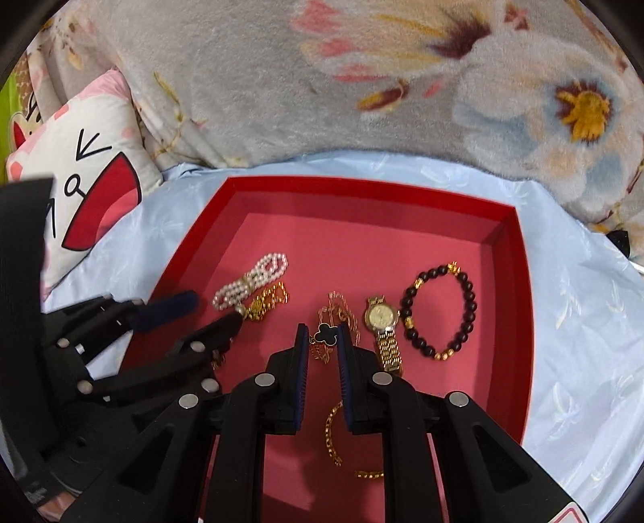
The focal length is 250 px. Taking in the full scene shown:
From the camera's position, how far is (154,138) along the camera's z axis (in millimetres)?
356

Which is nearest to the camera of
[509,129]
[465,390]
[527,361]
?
[527,361]

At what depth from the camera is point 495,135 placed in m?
0.17

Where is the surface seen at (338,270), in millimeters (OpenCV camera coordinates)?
(11, 0, 191)

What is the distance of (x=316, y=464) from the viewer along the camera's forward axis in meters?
0.12

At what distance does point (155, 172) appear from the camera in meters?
0.35

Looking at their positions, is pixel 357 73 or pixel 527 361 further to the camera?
pixel 357 73

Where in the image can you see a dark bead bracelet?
(443, 310)

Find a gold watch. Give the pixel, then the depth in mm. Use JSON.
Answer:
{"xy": [380, 322], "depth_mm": 158}

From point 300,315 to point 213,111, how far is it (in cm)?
28.6

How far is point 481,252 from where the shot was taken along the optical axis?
0.571ft

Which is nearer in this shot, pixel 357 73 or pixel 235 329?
pixel 235 329

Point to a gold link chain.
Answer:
(328, 434)

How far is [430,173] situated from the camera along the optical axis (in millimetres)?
229

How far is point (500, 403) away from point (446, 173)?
0.22 metres

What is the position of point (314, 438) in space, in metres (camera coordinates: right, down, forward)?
(-0.006, 0.105, 0.130)

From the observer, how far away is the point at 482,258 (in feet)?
0.56

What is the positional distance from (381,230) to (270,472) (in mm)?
201

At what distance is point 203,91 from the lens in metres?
0.23

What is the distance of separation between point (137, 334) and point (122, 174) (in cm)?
32.0
